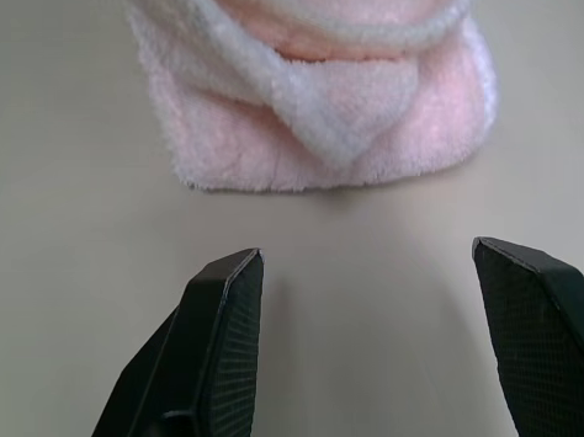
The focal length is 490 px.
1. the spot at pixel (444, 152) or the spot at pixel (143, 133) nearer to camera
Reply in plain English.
Of the spot at pixel (444, 152) and the spot at pixel (143, 133), the one in front from the camera's view is the spot at pixel (143, 133).
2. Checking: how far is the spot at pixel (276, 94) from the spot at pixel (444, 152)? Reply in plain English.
The 3D distance between the spot at pixel (276, 94) and the spot at pixel (444, 152) comes to 8.6cm.
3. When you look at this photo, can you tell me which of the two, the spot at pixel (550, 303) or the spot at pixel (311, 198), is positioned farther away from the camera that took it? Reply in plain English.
Between the spot at pixel (550, 303) and the spot at pixel (311, 198), the one lying at greater depth is the spot at pixel (311, 198).
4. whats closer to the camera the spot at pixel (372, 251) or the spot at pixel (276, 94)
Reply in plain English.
The nearer to the camera, of the spot at pixel (372, 251) and the spot at pixel (276, 94), is the spot at pixel (276, 94).
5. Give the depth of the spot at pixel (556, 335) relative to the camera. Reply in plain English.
The range from the camera to the spot at pixel (556, 335) is 6.5cm.
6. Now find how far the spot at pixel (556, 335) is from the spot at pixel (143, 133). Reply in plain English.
Between the spot at pixel (143, 133) and the spot at pixel (556, 335), the distance is 11.4cm.
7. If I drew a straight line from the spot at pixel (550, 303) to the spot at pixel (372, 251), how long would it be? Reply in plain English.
The distance separating the spot at pixel (550, 303) and the spot at pixel (372, 251) is roughly 8.1cm.
